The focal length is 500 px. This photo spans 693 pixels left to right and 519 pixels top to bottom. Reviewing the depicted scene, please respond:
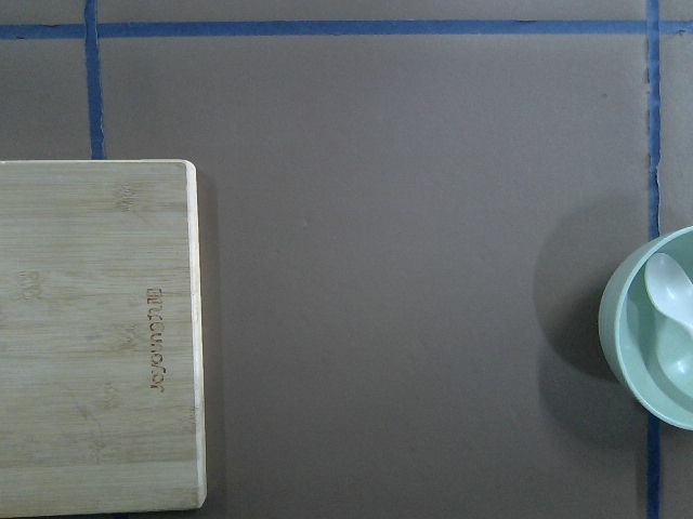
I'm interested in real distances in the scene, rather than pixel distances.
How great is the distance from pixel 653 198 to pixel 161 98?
0.365 m

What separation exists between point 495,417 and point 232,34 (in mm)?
336

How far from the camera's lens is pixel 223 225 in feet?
1.164

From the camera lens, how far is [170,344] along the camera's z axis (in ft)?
1.118

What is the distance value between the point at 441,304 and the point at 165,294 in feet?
0.636

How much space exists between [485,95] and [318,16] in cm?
13.1

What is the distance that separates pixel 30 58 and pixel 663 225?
468mm

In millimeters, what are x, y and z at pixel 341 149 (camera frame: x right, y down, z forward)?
(-4, -80, 359)

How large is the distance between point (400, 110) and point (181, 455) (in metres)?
0.286

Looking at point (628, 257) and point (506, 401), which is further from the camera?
point (506, 401)

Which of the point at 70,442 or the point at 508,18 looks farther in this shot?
the point at 508,18

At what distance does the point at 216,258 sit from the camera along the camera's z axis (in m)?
0.356

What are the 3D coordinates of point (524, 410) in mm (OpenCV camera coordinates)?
(133, 111, 377)

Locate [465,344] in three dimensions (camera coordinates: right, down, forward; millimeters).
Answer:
(87, 61, 372)

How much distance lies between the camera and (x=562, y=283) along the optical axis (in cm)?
37.5

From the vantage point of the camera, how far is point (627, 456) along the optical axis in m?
0.384

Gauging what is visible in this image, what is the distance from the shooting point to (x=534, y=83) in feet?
1.202

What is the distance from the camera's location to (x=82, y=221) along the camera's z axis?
1.089 feet

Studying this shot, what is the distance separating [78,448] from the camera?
1.113ft

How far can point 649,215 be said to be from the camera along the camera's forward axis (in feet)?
1.239

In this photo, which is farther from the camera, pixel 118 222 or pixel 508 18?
pixel 508 18
